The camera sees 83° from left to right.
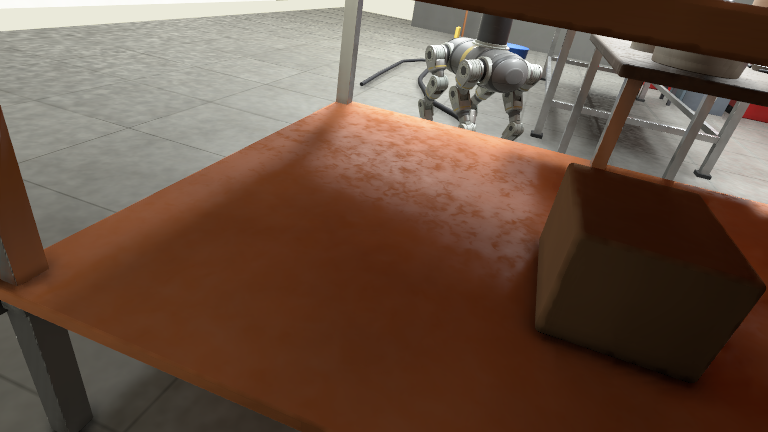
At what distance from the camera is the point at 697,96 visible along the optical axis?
4.617m

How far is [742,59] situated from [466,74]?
1979mm

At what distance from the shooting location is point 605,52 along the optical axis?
5.435ft

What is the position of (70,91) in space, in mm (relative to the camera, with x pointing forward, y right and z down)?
(2429, -1754, -696)

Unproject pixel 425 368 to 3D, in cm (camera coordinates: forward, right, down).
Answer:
(62.6, 6.0, 22.0)

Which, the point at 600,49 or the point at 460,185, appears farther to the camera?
the point at 600,49

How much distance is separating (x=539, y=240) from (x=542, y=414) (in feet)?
1.501

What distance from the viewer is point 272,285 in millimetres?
730

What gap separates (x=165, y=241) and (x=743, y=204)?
5.446ft

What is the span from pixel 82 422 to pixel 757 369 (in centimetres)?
123.0

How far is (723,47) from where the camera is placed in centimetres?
24.2

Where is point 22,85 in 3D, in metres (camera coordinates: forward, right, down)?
(2.400, -1.998, -0.721)

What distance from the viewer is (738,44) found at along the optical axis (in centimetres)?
23.9

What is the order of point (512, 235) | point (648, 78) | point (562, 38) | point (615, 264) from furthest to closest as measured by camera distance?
1. point (562, 38)
2. point (648, 78)
3. point (512, 235)
4. point (615, 264)

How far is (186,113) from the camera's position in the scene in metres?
2.401

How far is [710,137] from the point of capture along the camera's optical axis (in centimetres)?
265.9

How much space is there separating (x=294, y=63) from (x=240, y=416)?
343.8 centimetres

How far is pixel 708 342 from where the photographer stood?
2.074 ft

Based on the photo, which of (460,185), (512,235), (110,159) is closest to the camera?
(512,235)

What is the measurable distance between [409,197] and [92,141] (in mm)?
1632

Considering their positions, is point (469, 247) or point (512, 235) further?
point (512, 235)

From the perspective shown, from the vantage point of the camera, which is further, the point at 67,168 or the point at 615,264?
the point at 67,168

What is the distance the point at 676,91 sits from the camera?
4.628 metres
